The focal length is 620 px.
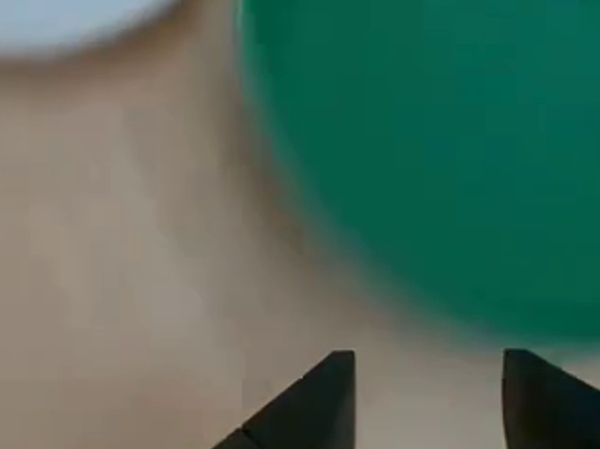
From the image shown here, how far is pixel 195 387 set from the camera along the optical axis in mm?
223

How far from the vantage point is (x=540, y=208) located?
0.802 ft

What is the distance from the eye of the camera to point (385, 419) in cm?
23.1

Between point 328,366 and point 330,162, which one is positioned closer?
point 328,366

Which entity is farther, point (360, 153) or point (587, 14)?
point (587, 14)

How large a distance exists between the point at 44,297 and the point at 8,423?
0.043 m

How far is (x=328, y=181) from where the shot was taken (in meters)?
0.225

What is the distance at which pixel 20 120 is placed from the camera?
0.240 metres

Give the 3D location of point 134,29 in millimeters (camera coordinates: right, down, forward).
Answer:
(-64, -77, 257)

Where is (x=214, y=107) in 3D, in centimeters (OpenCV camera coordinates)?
(-3.3, -4.6, 25.3)

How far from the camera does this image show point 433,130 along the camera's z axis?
0.248 m

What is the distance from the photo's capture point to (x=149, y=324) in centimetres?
22.7

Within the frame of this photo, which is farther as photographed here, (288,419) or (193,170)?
(193,170)

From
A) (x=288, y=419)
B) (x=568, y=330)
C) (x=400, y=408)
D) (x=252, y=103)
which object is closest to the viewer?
(x=288, y=419)

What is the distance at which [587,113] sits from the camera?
0.262 metres

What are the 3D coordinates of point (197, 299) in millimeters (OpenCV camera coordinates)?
(-37, 28, 232)

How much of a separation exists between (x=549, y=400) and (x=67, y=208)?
0.645 ft

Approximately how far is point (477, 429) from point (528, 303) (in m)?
0.056

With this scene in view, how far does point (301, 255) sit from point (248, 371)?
1.93 inches

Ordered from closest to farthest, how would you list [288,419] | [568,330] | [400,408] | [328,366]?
1. [288,419]
2. [328,366]
3. [568,330]
4. [400,408]

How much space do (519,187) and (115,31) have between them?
17.2 centimetres

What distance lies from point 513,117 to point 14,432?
224 mm

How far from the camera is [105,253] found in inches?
9.11
